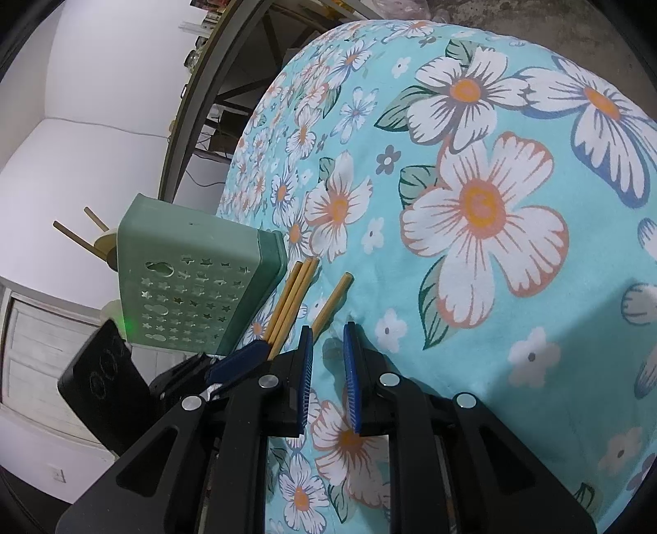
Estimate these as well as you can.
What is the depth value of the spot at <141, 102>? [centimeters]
approx. 136.8 centimeters
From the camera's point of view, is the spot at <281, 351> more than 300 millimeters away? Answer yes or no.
no
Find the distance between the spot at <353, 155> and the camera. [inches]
approx. 5.8 inches
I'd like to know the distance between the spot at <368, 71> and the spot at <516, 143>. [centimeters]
approx. 14.0 centimeters
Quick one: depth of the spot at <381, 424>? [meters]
approx. 0.066 meters
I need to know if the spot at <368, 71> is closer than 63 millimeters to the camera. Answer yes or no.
no
